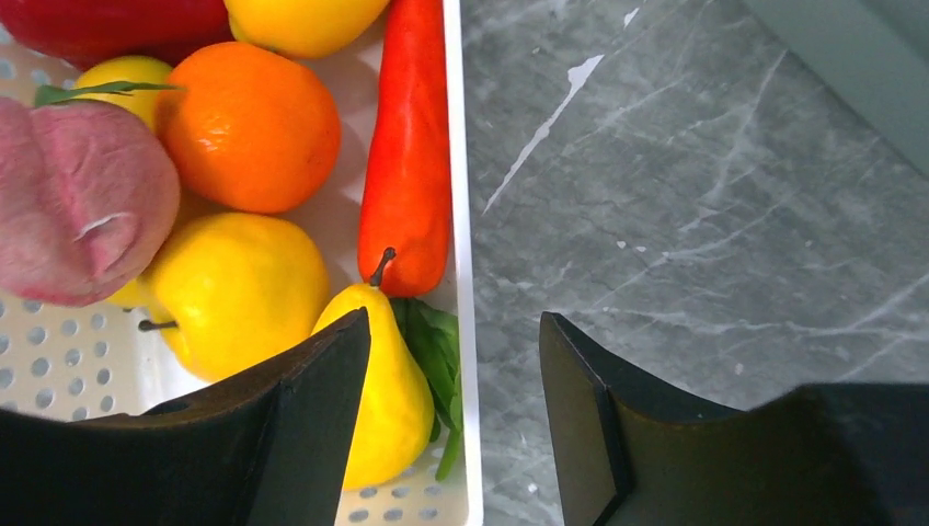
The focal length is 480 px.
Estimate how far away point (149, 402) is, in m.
0.269
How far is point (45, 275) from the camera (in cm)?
15.1
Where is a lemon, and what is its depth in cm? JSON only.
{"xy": [134, 68], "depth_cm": 20.6}
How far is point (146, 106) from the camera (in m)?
0.182
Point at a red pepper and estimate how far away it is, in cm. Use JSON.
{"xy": [408, 183], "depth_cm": 21.5}
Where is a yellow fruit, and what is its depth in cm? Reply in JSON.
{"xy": [233, 278], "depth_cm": 18.7}
